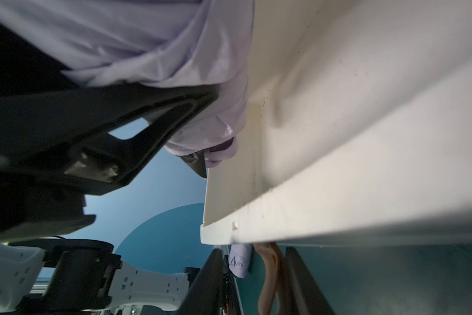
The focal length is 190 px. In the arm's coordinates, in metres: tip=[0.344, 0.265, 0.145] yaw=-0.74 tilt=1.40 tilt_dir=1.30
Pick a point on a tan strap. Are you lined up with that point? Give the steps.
Tan strap: at (271, 276)
Going straight down, the gripper lands at: (428, 278)
Gap right in the picture: about 0.015 m, after correcting for the viewing angle (in raw pixels, the point is left of the landing spot)
Gap up in the picture: about -0.006 m
Picture right, in the arm's axes = (cos(yaw), sin(yaw)) = (cos(-0.74), sin(-0.74)) = (0.738, -0.674)
Picture up, in the arm's axes = (-sin(yaw), cos(yaw)) = (0.674, 0.738)
Move = gap right * picture right + gap up * picture up = 0.015 * (0.738, -0.674) + (-0.006) * (0.674, 0.738) = (0.007, -0.015) m
Target = tip + move = (0.344, 0.265) + (0.007, -0.015) = (0.351, 0.250) m
Length of the move = sqrt(0.007^2 + (-0.015)^2) = 0.017 m
Lined up (within 0.02 m)? 0.017 < 0.02, so yes
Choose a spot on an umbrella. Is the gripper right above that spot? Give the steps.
Umbrella: at (151, 34)
Going straight down, the gripper lands at: (428, 278)
Gap right in the picture: about 0.061 m, after correcting for the viewing angle (in raw pixels, the point is left of the landing spot)
Gap up in the picture: about 0.049 m
Picture right, in the arm's axes = (cos(yaw), sin(yaw)) = (cos(-0.74), sin(-0.74)) = (0.738, -0.674)
Picture up, in the arm's axes = (-sin(yaw), cos(yaw)) = (0.674, 0.738)
Move = gap right * picture right + gap up * picture up = 0.061 * (0.738, -0.674) + 0.049 * (0.674, 0.738) = (0.078, -0.005) m
Target = tip + move = (0.344, 0.265) + (0.078, -0.005) = (0.422, 0.260) m
Length of the move = sqrt(0.078^2 + (-0.005)^2) = 0.078 m
Lined up (within 0.02 m)? 0.078 >= 0.02, so no
